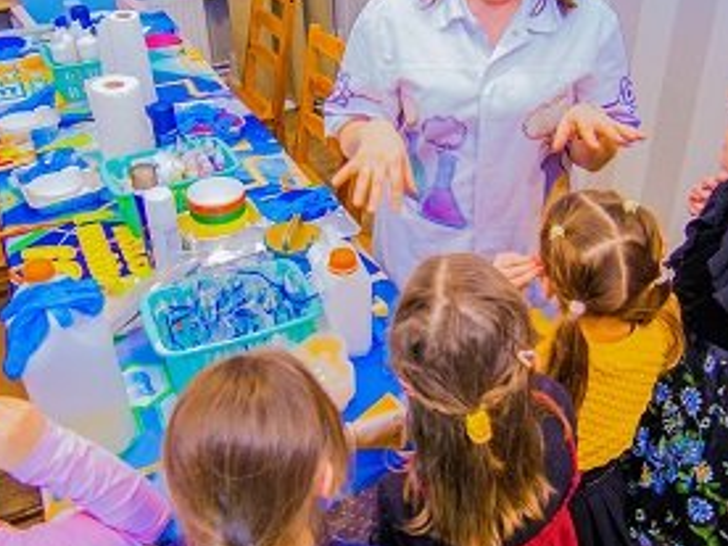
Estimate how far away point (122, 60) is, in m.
2.064
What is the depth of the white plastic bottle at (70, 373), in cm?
108.1
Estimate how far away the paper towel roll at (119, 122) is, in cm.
179.6
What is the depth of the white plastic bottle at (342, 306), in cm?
123.3
